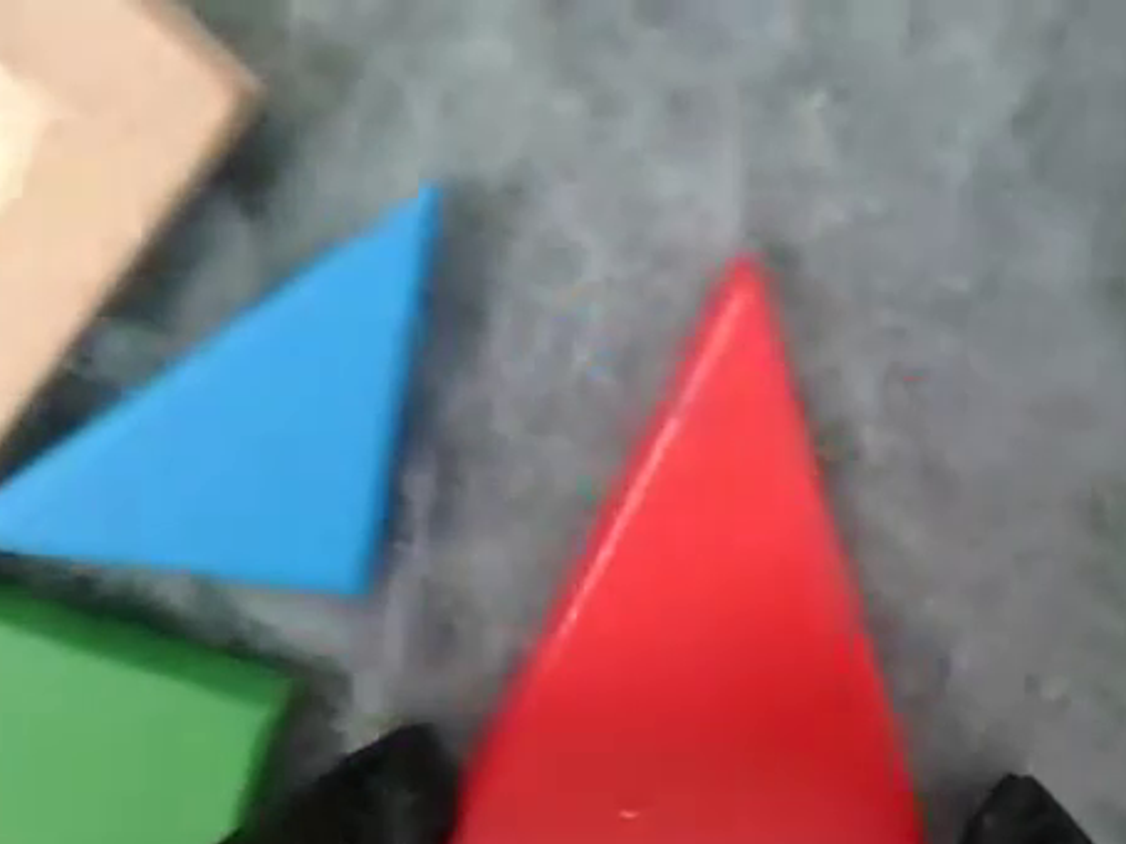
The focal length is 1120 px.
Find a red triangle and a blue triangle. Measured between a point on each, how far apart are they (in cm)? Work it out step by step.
Red triangle: pixel (721, 694), depth ~ 10.5 cm
Blue triangle: pixel (241, 446), depth ~ 9.0 cm
Difference across the image ~ 4.7 cm
Depth difference = 10.5 - 9.0 = 1.5 cm
Total distance = sqrt(difference across the image**2 + depth difference**2) = sqrt(4.7**2 + 1.5**2) = 4.9 cm
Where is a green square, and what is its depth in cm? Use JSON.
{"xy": [53, 756], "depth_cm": 10.5}
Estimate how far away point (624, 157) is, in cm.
9.2
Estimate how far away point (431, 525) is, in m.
0.106
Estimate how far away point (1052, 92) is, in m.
0.090
